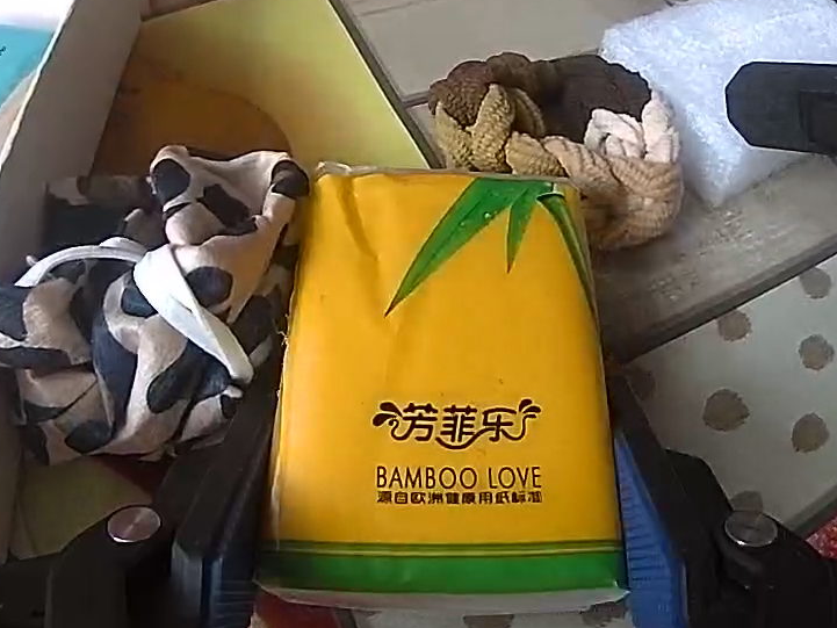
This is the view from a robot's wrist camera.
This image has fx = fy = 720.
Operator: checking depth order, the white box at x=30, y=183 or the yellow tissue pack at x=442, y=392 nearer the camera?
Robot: Pretty sure it's the yellow tissue pack.
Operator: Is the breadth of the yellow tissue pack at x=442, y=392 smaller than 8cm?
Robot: Yes
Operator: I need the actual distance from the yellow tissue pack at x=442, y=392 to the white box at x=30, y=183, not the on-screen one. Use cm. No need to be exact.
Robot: I'd say 9cm.
